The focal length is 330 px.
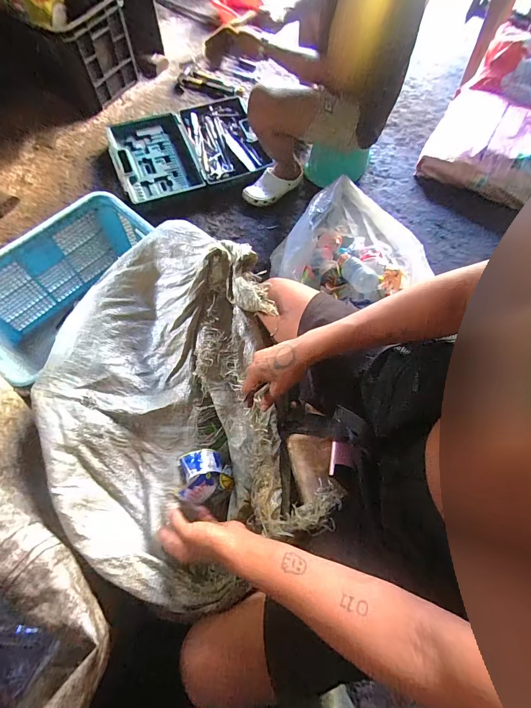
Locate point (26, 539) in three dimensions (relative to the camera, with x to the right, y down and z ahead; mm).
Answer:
(-344, 268, 480)

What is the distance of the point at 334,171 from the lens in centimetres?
139.0

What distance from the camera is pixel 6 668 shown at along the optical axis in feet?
2.446

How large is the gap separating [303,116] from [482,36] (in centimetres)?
98.5

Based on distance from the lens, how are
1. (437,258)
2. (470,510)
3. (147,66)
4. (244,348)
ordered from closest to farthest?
(470,510), (244,348), (437,258), (147,66)

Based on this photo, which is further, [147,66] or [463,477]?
[147,66]

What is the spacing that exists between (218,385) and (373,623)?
16.78 inches

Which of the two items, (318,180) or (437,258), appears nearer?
(437,258)

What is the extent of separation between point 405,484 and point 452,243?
1.125m

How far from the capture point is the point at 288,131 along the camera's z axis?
1.009 m

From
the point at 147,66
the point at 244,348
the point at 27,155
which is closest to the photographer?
the point at 244,348

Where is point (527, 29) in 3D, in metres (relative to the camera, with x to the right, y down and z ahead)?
(1.072, -1.330, 1.361)

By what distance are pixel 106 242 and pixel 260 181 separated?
63.8 cm

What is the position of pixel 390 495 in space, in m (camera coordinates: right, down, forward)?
(0.180, 0.203, 0.477)

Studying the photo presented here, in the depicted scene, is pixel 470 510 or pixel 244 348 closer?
pixel 470 510

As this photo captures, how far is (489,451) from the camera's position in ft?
1.471

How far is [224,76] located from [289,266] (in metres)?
1.267

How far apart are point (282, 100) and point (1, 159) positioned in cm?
125.2

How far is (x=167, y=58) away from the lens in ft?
5.200

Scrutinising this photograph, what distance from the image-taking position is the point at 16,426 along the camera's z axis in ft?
2.162

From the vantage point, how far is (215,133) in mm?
1411

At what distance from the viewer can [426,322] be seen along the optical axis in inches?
17.43

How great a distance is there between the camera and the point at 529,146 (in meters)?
1.188
